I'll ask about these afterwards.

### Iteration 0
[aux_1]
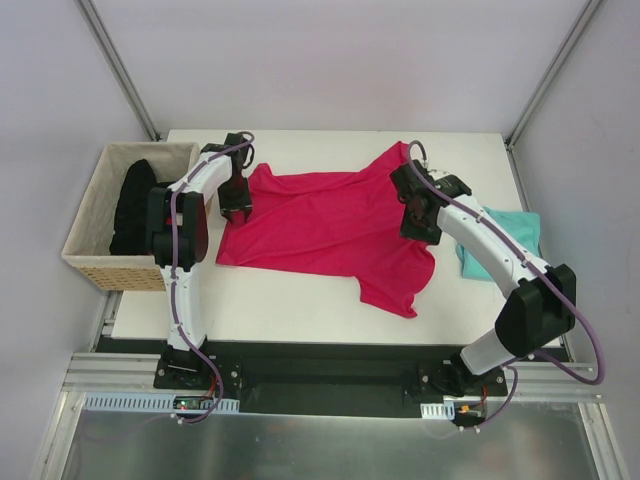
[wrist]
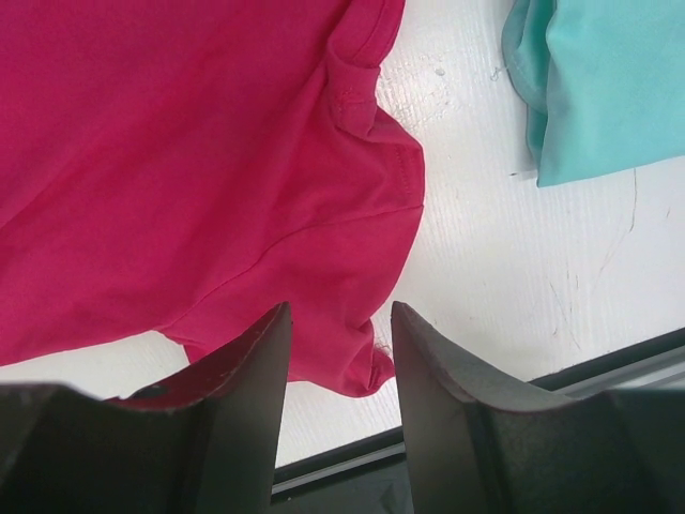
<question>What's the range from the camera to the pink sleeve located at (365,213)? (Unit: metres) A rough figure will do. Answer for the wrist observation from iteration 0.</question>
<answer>0.27</answer>
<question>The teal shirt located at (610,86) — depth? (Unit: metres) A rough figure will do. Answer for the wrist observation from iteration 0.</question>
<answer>0.23</answer>

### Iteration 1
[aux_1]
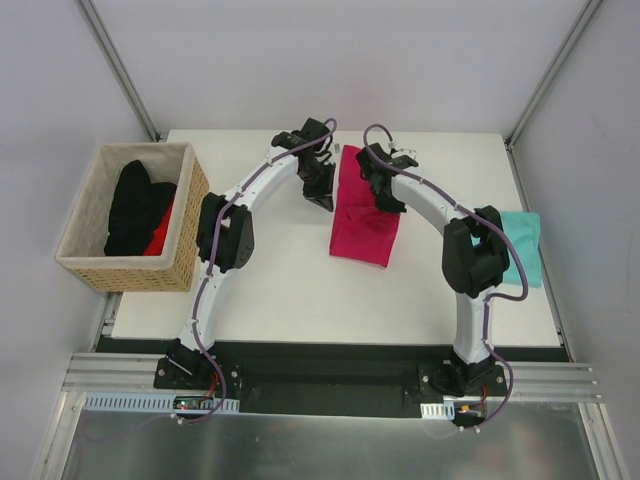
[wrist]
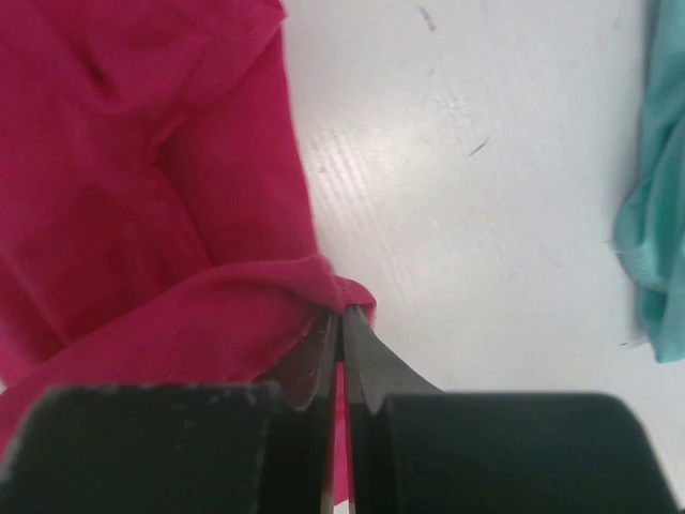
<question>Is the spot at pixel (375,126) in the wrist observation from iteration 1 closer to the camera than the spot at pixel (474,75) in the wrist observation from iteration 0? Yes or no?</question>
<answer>yes</answer>
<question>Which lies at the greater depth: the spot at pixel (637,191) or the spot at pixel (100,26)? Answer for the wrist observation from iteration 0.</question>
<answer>spot at pixel (637,191)</answer>
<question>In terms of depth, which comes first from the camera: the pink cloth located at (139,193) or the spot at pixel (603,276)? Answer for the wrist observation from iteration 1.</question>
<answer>pink cloth located at (139,193)</answer>
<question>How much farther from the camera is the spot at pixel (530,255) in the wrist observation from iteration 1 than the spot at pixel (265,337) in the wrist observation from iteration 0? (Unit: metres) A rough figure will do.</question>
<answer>0.14</answer>
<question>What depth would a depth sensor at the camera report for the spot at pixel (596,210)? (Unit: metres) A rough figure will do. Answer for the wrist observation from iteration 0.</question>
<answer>0.30</answer>
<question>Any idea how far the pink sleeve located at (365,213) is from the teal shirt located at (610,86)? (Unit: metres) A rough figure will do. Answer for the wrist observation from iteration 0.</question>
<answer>0.15</answer>
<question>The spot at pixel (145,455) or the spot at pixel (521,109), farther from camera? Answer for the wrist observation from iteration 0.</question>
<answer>spot at pixel (521,109)</answer>
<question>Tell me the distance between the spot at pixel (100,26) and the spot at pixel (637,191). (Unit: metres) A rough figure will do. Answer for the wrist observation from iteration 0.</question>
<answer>0.36</answer>
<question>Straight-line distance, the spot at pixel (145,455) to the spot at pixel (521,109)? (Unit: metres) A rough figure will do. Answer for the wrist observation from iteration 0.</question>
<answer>0.28</answer>
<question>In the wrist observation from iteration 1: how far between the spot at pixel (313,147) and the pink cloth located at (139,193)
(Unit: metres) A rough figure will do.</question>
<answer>0.08</answer>
